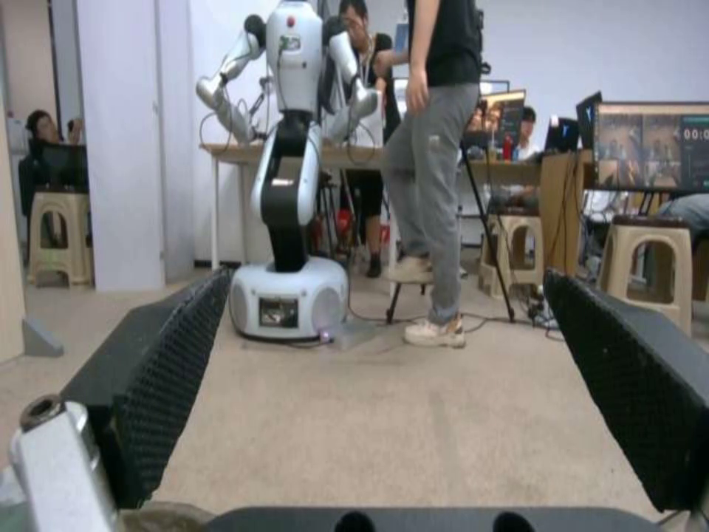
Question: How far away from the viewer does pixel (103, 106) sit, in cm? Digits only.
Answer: 187.3

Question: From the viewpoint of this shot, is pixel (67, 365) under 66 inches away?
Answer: yep

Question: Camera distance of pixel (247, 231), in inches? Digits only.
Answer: 96.1

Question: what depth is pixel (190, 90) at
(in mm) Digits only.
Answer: 2352

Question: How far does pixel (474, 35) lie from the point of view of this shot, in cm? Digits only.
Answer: 131.3

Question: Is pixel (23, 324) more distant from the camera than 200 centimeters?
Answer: nope

